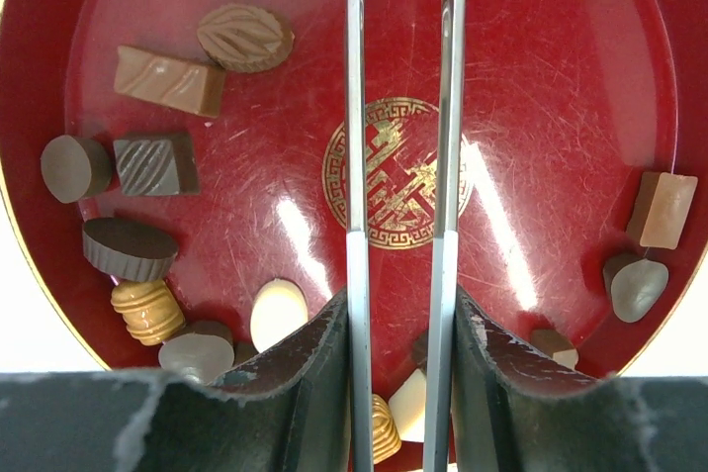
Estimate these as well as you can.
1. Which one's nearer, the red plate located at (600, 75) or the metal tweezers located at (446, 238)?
metal tweezers
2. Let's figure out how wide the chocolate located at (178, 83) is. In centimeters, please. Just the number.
1.8
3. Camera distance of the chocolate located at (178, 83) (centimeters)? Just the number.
16.2
